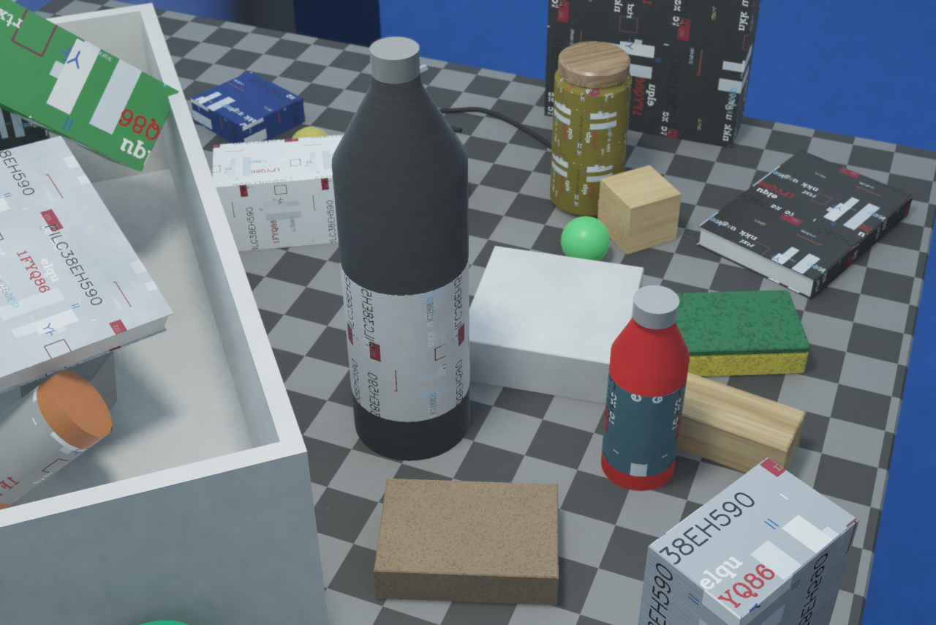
Which of these is closer to the viewer: the sponge at (742, 333) or the point at (801, 27)?
the sponge at (742, 333)

What's the depth to the jar at (589, 124) in millimeters?
1086 millimeters

In terms of depth, which comes first from the camera: the point at (847, 17) or the point at (845, 180)?
the point at (845, 180)

Report the depth value at the box at (278, 192). [millimeters]
1082 millimeters

Depth estimate for the point at (318, 60), please. [millimeters]
1397 millimeters

Say how far the point at (845, 180) is from the box at (278, 192). [millimeters]
525 millimeters

the depth at the point at (138, 391) in millimeters?
969 millimeters

